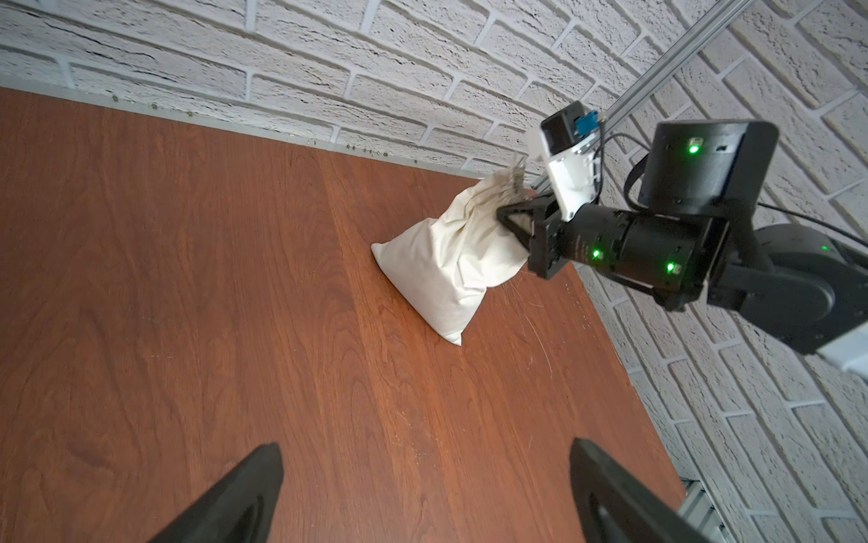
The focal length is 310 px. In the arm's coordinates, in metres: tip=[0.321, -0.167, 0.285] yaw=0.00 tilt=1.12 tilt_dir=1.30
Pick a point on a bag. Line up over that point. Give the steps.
Bag: at (453, 255)
Where the gripper would land: (290, 482)
Gap right in the image: about 0.122 m
Gap up in the image: about 0.220 m
Image right, in the arm's axes = (cos(yaw), sin(yaw)) = (cos(0.00), sin(0.00)) = (1.000, 0.000)
Image up, in the arm's axes = (-sin(yaw), cos(yaw)) = (0.000, 1.000)
Move = gap right * image right + gap up * image up = 0.122 * (1.000, 0.000) + 0.220 * (0.000, 1.000) = (0.122, 0.220) m
Goal = tip + move = (0.321, -0.167) + (0.122, 0.220) = (0.443, 0.053) m
Distance to move = sqrt(0.122^2 + 0.220^2) = 0.252 m
Already lined up (within 0.02 m)? 0.252 >= 0.02, so no
